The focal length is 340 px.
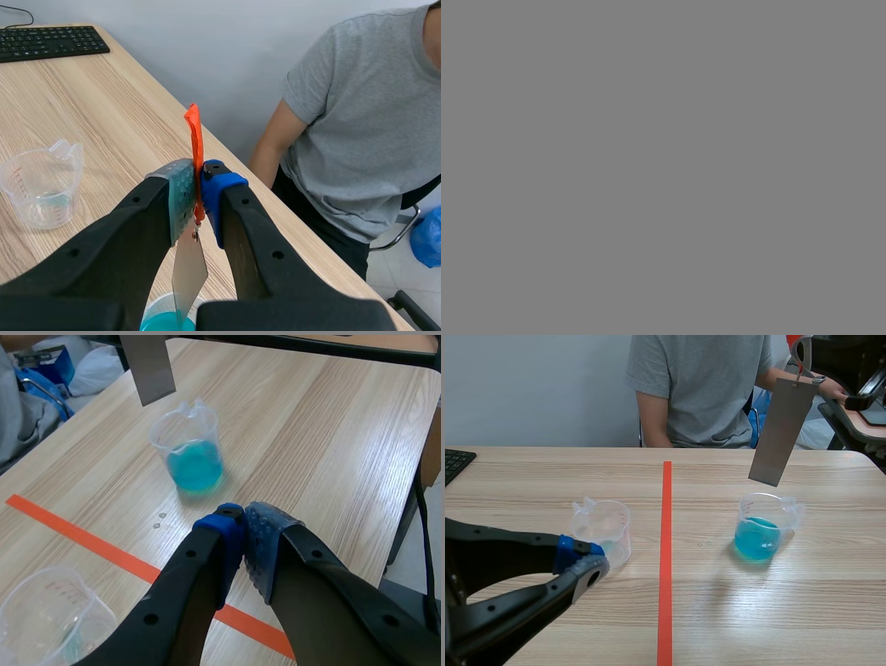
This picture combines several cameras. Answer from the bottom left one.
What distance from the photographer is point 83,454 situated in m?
0.571

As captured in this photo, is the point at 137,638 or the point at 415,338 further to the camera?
the point at 415,338

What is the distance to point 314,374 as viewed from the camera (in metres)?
0.619

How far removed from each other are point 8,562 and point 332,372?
610mm

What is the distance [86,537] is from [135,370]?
23.6 centimetres

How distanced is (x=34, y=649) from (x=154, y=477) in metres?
0.274

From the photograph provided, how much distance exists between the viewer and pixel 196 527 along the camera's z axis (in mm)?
107

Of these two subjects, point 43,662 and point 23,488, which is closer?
point 43,662

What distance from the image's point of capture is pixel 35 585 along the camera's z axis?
1.058ft

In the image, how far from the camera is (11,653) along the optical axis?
289 mm

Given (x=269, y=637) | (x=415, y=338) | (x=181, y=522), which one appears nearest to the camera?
(x=269, y=637)

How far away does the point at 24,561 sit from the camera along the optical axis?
444mm

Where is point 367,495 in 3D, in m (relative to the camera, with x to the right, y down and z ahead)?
(0.188, -0.006, 0.430)

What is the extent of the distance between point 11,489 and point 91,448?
0.473 feet

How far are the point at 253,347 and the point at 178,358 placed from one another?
16.5 cm

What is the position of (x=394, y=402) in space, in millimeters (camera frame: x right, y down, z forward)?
(278, -157, 536)

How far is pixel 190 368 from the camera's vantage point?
27.71 inches

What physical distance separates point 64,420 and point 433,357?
1003 mm

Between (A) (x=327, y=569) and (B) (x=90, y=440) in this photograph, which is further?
(B) (x=90, y=440)

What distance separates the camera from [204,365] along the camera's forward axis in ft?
2.305

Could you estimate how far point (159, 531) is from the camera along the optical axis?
44.3 centimetres

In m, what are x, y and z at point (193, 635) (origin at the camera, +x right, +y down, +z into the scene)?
(-0.006, 0.033, 0.081)

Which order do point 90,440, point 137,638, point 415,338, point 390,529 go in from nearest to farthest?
1. point 137,638
2. point 390,529
3. point 90,440
4. point 415,338
